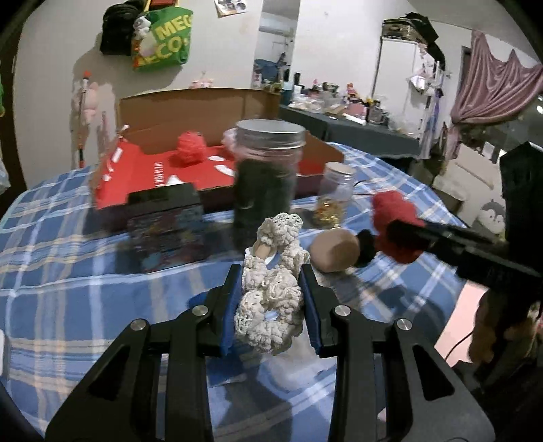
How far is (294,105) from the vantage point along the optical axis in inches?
43.97

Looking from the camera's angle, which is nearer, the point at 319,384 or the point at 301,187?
the point at 319,384

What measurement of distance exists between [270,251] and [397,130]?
1.735 meters

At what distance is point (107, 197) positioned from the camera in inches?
8.04

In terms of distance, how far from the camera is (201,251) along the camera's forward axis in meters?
0.191

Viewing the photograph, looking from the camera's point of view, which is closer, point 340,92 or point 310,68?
point 310,68

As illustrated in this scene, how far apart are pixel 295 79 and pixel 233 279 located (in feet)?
5.269

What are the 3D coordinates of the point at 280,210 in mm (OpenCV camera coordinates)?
(9, -6, 184)

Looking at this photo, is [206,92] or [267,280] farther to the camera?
[206,92]

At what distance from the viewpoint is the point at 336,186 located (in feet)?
0.772

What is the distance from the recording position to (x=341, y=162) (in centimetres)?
31.3

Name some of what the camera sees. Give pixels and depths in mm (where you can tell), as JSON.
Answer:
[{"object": "tall dark-filled jar", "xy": [266, 177], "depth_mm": 161}, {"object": "black fuzzy ball", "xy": [367, 245], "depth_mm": 214}, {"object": "cream crocheted toy", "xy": [272, 282], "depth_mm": 103}, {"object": "blue plaid tablecloth", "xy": [68, 258]}, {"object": "red pom-pom", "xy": [190, 150], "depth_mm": 332}, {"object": "open cardboard box", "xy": [190, 112], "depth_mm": 387}]

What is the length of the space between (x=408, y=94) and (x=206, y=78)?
169.4cm

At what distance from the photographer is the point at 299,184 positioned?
290 millimetres

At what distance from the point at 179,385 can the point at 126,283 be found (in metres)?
0.156

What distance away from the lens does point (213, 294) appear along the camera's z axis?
91 mm

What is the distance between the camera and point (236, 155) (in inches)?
6.62

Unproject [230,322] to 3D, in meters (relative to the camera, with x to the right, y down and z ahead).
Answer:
(-0.016, 0.044, 0.079)
